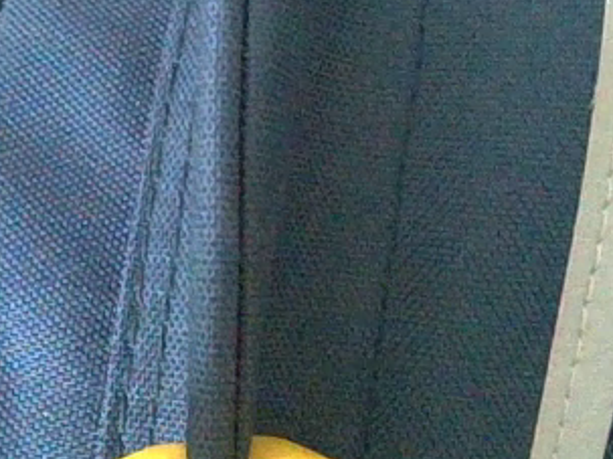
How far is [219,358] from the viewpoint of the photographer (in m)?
0.09

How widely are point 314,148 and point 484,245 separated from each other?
28 millimetres

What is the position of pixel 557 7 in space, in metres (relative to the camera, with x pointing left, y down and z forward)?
(-0.035, -0.032, 0.116)

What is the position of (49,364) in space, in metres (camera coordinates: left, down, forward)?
(0.036, 0.019, 0.108)

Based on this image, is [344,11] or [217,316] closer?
[217,316]

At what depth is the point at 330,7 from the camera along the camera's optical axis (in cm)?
10.8

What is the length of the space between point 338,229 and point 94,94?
40 millimetres

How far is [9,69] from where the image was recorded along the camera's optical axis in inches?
4.35

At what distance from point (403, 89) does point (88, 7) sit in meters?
0.05

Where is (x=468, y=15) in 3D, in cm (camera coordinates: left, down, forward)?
(-2.4, -3.2, 11.8)

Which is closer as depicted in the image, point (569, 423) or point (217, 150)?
point (217, 150)

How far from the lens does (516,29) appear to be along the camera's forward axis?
0.12 metres

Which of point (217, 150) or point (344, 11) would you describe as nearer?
point (217, 150)

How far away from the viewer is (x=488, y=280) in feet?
0.38

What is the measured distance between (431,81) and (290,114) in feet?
0.09

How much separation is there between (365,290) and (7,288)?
51mm

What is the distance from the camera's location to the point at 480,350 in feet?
0.38

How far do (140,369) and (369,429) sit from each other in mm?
33

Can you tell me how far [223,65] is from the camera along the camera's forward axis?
0.293ft

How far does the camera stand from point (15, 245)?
0.359 feet

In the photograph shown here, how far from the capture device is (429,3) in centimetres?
11.8
